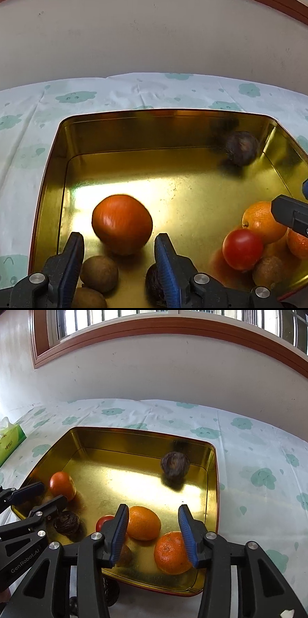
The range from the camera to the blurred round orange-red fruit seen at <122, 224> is 117mm.
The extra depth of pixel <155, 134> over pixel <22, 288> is 164mm.
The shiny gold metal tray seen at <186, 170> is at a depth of 214mm.
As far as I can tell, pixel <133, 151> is 226mm from the camera.
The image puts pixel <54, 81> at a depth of 372mm.
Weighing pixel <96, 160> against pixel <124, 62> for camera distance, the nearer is pixel <96, 160>.
